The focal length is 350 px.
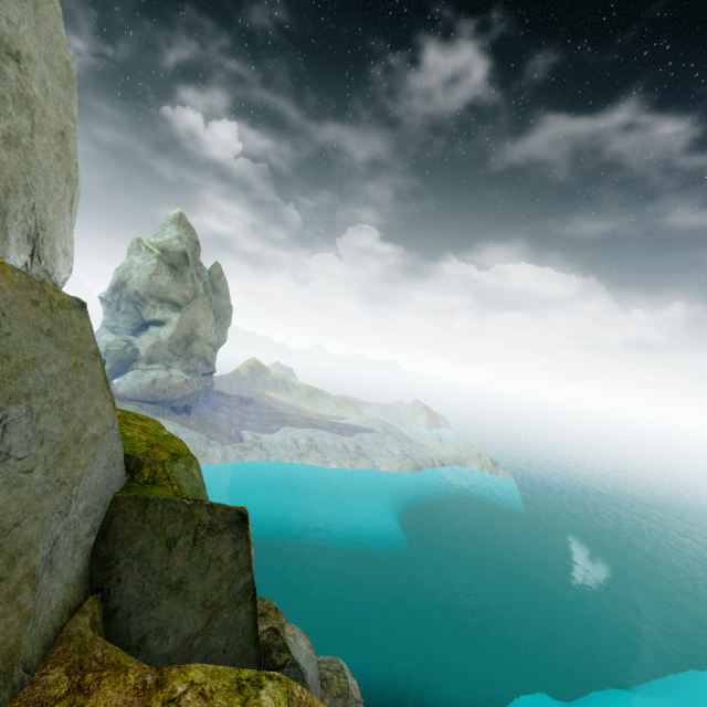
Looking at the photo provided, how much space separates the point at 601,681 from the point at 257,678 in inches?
1701

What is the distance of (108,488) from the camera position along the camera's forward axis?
311 inches

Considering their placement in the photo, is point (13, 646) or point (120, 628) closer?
point (13, 646)

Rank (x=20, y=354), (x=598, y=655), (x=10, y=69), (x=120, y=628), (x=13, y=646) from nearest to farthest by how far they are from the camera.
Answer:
(x=13, y=646), (x=20, y=354), (x=120, y=628), (x=10, y=69), (x=598, y=655)

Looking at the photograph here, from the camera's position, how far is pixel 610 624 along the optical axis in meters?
40.8

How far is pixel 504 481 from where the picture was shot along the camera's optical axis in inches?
2331

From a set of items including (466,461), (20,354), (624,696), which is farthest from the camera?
(466,461)

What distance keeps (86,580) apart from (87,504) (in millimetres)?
1489

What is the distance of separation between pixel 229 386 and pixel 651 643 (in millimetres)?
72134

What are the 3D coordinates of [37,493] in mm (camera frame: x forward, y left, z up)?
(6152, 5508, -2432)

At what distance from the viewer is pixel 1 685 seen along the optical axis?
5.01 meters

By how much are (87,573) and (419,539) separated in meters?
48.8

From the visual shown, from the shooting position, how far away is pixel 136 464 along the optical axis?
925 centimetres

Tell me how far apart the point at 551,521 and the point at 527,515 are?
20361mm

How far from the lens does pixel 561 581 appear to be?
4631cm

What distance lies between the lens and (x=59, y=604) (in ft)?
20.8

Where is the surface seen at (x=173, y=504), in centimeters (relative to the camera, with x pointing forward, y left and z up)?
(873, 444, -373)

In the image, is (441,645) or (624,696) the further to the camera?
(441,645)

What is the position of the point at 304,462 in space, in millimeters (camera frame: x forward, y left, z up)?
(48188, 6701, -14833)

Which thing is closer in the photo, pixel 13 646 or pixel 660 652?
pixel 13 646

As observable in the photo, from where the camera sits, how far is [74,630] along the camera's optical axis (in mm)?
6289

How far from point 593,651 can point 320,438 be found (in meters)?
38.3

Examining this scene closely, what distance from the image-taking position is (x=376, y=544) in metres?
37.9
